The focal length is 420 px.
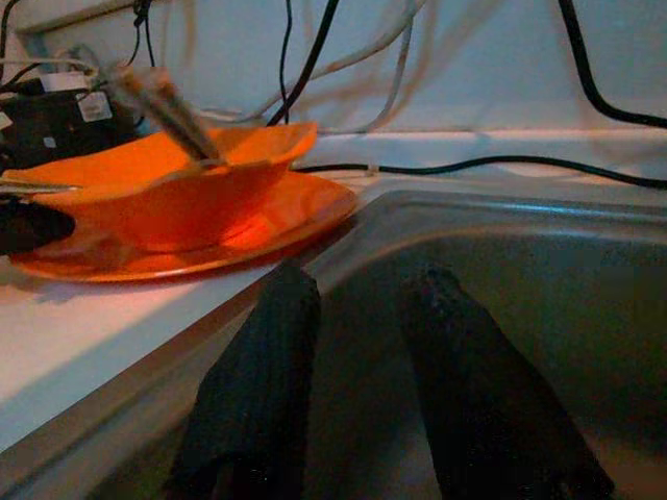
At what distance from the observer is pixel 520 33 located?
1.034ft

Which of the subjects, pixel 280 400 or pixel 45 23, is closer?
pixel 280 400

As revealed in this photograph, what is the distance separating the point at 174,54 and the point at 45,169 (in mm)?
286

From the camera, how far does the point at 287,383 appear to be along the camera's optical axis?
0.066 m

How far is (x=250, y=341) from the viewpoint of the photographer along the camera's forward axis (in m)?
0.072

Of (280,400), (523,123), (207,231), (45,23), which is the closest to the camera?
(280,400)

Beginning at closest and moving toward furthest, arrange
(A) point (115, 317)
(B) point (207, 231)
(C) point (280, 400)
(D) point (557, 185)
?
1. (C) point (280, 400)
2. (A) point (115, 317)
3. (B) point (207, 231)
4. (D) point (557, 185)

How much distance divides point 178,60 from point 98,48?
170mm

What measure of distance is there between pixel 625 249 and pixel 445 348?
231 millimetres

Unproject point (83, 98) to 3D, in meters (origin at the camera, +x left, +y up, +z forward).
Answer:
(0.311, 0.184, 0.527)

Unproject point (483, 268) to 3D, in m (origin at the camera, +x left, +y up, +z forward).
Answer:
(-0.102, -0.016, 0.281)

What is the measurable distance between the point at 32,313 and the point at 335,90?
1.039ft

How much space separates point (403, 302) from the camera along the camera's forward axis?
0.328ft

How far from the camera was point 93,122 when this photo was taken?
1.763 feet

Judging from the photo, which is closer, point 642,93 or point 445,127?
point 642,93

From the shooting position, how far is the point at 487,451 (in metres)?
0.061

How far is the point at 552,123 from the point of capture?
0.331 m

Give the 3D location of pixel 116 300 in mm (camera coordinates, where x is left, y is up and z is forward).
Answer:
(110, -29, 215)

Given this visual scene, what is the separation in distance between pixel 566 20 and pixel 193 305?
1.013ft

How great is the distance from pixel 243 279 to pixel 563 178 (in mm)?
245

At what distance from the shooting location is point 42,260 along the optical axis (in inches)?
9.80

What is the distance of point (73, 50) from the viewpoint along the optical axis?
0.617 metres

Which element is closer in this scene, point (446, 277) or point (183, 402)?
point (446, 277)
